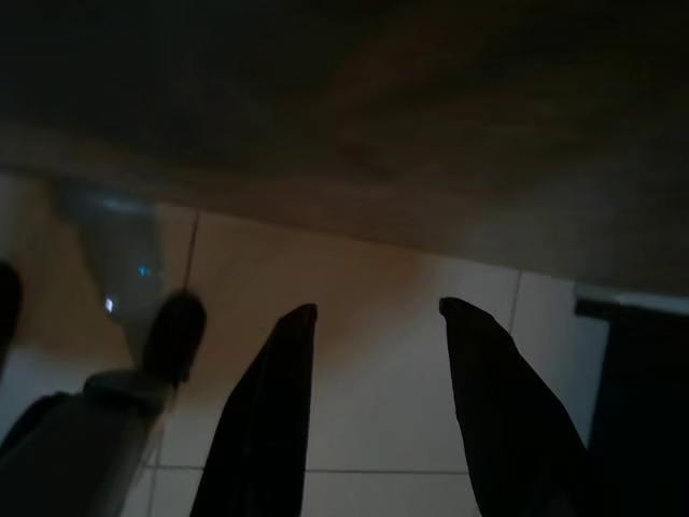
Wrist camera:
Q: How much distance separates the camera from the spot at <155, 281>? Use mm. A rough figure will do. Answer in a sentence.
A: As far as I can tell, the spot at <155, 281> is 615 millimetres from the camera.
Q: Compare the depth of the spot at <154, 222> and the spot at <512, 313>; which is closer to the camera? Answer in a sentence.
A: Of the two, the spot at <154, 222> and the spot at <512, 313>, the one nearest the camera is the spot at <154, 222>.
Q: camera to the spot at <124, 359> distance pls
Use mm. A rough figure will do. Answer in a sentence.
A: Looking through the camera, the spot at <124, 359> is about 603 millimetres away.
